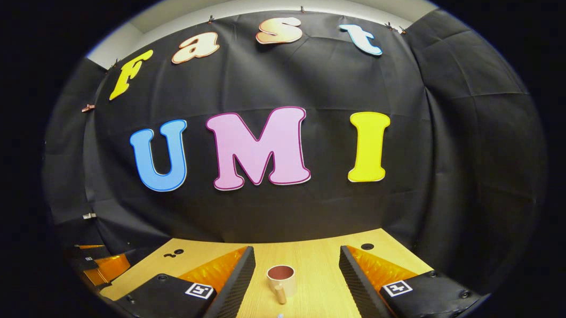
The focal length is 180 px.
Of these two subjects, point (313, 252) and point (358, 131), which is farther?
point (358, 131)

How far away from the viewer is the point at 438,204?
1.506ft

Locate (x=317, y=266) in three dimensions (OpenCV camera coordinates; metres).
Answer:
(0.081, 0.298, 0.336)

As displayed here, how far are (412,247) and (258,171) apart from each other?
2.625ft

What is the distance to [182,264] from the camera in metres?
0.36

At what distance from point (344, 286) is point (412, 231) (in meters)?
0.55

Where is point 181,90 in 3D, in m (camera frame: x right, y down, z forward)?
(-0.339, -0.266, 0.453)

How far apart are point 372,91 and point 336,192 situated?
39.7cm

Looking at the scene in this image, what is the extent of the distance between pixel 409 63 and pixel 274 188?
758mm

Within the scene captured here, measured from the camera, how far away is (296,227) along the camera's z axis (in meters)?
0.55

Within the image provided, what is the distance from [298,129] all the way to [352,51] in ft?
1.20

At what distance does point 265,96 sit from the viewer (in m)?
0.47

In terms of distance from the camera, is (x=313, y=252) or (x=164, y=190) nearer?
(x=313, y=252)

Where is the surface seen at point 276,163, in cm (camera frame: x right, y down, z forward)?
(-2.1, 1.4, 50.9)

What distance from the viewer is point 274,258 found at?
1.321ft

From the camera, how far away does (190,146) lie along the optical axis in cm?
50.3

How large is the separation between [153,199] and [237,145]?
0.45 m

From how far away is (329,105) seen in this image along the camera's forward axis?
0.46 metres

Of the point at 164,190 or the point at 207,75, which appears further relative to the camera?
the point at 164,190

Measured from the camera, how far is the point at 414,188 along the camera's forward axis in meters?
0.51

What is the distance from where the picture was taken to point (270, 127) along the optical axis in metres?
0.49
